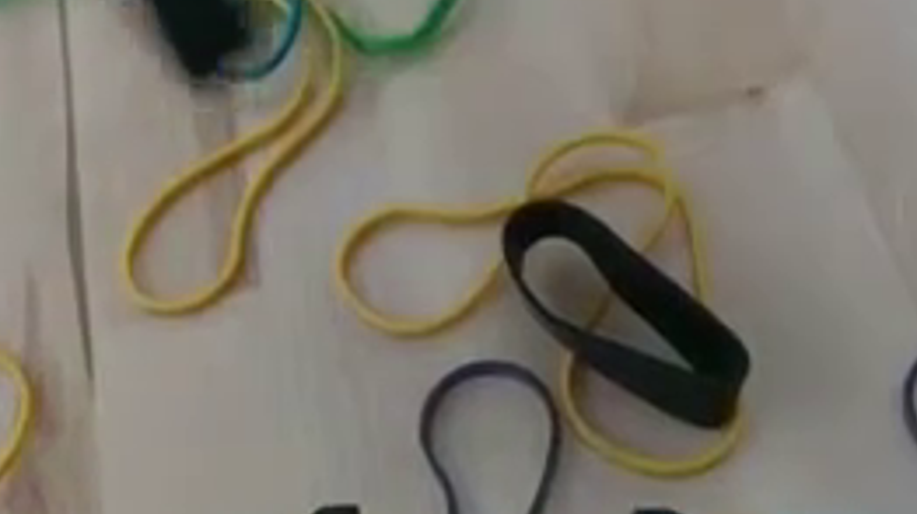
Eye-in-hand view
The breadth of the black strip at [691, 389] is about 0.024 meters.
